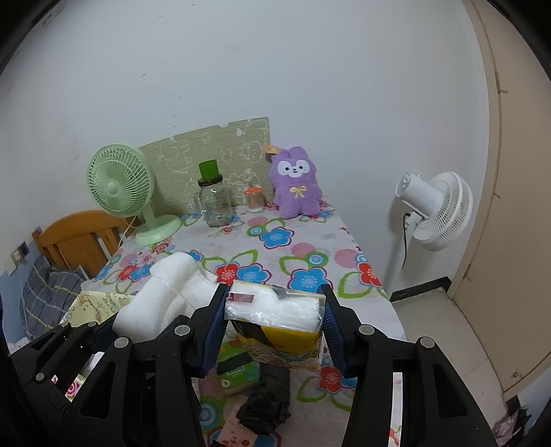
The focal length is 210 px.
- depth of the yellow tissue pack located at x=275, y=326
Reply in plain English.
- 8.8 cm or so.
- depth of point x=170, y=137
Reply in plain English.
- 58.9 cm or so.
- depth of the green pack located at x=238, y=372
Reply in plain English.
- 21.8 cm or so.
